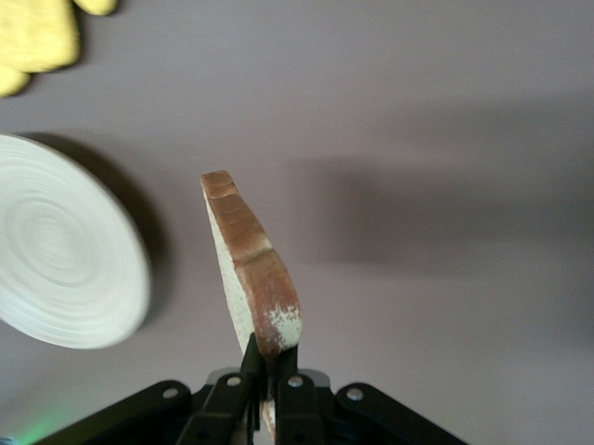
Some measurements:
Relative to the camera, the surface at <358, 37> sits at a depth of 31.5 cm.
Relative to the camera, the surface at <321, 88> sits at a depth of 33.9 cm.
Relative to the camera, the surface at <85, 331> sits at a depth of 49.3 cm.
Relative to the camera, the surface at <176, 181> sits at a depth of 40.8 cm.
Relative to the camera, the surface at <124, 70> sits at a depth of 36.7 cm.
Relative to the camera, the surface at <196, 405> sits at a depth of 11.2 cm.
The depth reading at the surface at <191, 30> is 33.9 cm.
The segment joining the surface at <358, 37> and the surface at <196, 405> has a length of 31.3 cm.
